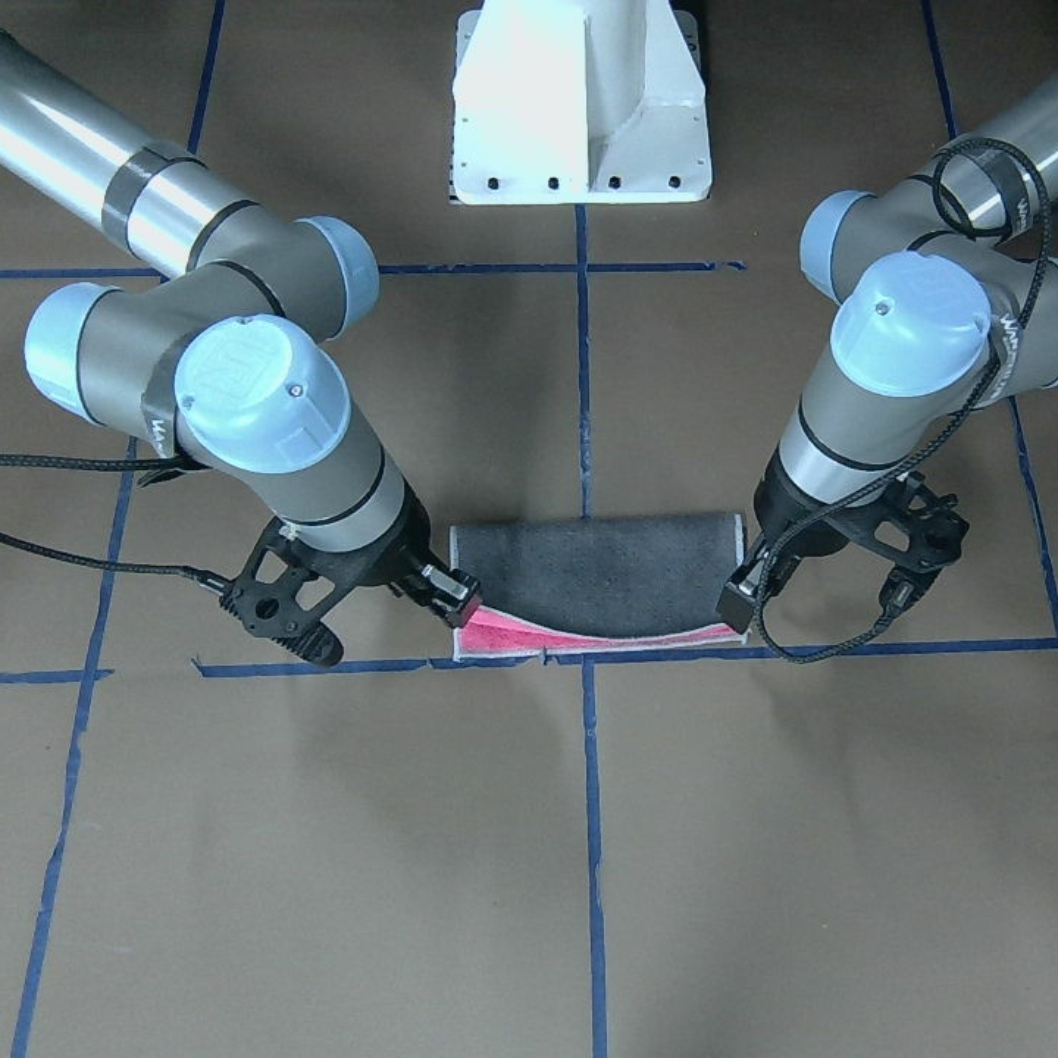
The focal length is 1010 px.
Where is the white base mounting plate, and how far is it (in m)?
(554, 100), 1.007 m
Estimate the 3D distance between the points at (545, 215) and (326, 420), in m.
0.559
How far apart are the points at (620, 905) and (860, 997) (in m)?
0.186
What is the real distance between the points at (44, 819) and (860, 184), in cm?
93.6
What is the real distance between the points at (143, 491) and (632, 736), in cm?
47.6
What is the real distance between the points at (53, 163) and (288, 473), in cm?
30.7
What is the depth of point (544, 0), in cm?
90.9
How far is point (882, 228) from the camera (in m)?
0.679
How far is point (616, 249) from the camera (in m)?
1.008
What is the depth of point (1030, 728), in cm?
82.4
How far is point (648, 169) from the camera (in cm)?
102.8
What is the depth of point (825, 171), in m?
1.064
